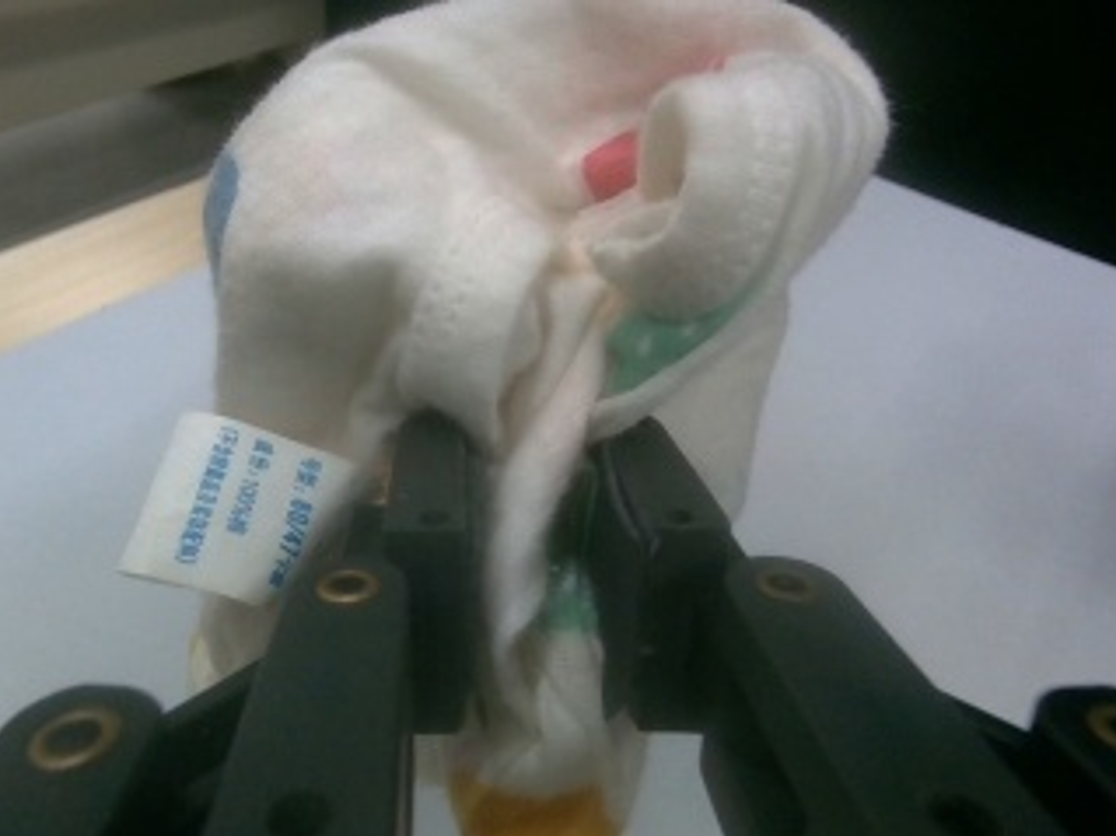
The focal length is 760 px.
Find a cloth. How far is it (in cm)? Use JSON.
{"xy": [498, 225], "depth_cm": 8.9}
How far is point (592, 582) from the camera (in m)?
0.091
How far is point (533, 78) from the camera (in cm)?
10.0
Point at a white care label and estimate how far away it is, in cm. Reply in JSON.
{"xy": [236, 508], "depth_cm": 9.1}
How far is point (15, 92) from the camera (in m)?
1.258
